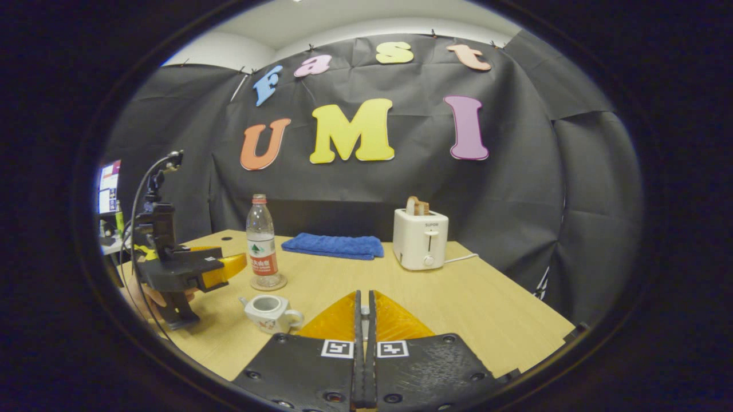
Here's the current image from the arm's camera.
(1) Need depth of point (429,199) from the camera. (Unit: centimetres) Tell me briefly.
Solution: The z-distance from the camera to point (429,199) is 66.7 centimetres.
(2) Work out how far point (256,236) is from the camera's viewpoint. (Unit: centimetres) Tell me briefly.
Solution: The range from the camera to point (256,236) is 31.9 centimetres.
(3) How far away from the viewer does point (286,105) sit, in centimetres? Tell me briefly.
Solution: In this image, the depth of point (286,105) is roughly 77.5 centimetres.
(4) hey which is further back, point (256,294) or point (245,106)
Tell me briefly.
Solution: Given point (256,294) and point (245,106), the farther one from the lens is point (245,106).
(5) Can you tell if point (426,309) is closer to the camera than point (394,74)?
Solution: Yes
